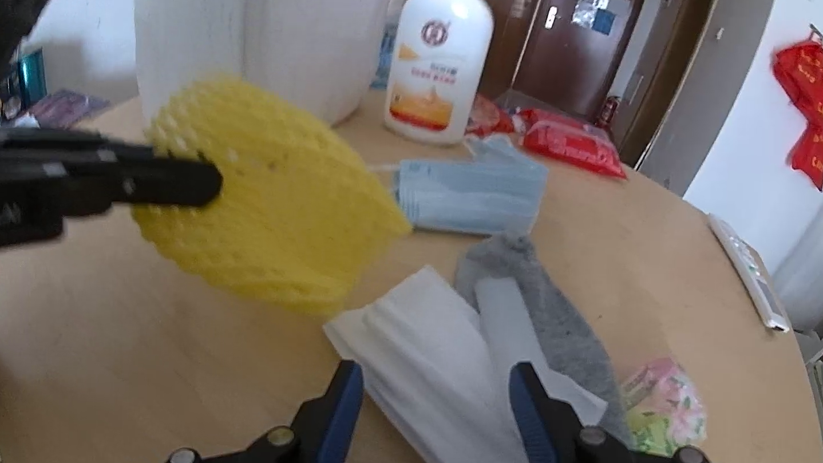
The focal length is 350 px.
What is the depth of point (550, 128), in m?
0.335
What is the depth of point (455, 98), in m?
0.270
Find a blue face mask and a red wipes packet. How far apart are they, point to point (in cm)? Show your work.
Blue face mask: at (490, 194), depth ≈ 21.1 cm
Red wipes packet: at (553, 135), depth ≈ 33.2 cm
Difference in the image plane ≈ 13.3 cm
Depth difference = 33.2 − 21.1 = 12.1 cm
Total distance = √(difference in the image plane² + depth difference²) = √(13.3² + 12.1²) = 18.0 cm
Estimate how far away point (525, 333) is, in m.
0.154
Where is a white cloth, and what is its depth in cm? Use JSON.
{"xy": [416, 342], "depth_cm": 13.8}
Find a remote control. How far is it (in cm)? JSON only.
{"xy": [728, 238], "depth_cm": 31.9}
